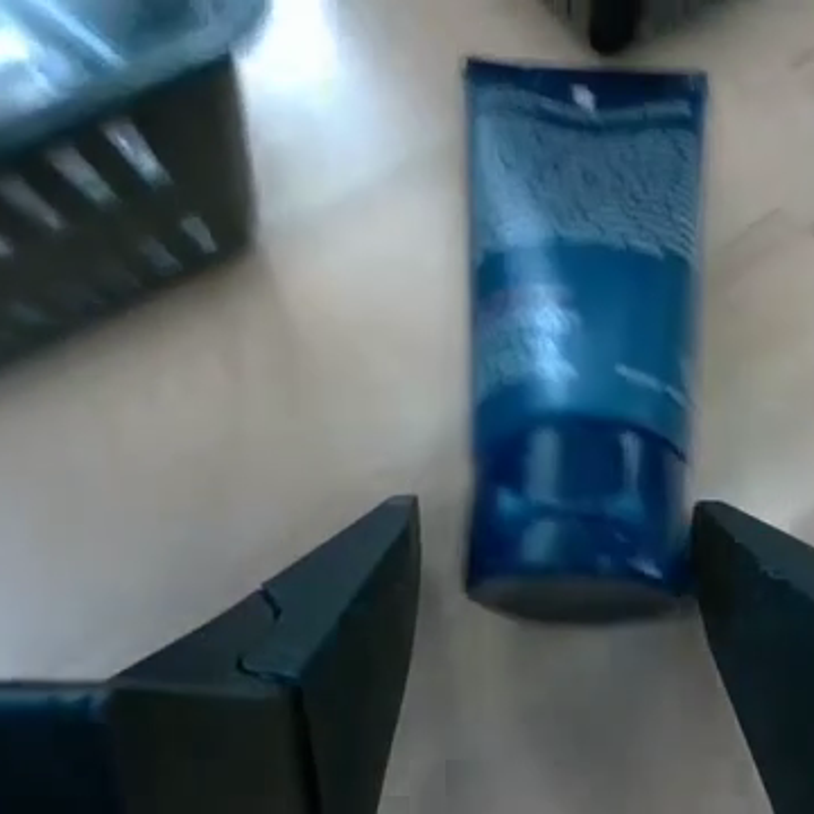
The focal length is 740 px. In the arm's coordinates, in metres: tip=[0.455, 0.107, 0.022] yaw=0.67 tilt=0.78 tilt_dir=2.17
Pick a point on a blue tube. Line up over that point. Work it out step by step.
Blue tube: pixel (577, 338)
Going straight down, the gripper lands at: (554, 542)
Gap right in the picture ≈ 0.000 m
Gap up in the picture ≈ 0.021 m
Picture right, in the arm's axes = (cos(yaw), sin(yaw)) = (cos(0.67), sin(0.67)) = (0.784, 0.621)
Picture up, in the arm's axes = (-sin(yaw), cos(yaw)) = (-0.621, 0.784)
Move = gap right × picture right + gap up × picture up = 0.000 × (0.784, 0.621) + 0.021 × (-0.621, 0.784) = (-0.013, 0.016) m
New position = tip + move = (0.455, 0.107) + (-0.013, 0.016) = (0.442, 0.123) m
Length of the move = √((-0.013)² + 0.016²) = 0.021 m
Lined up before moving (within 0.02 m)? 0.021 ≥ 0.02, so no
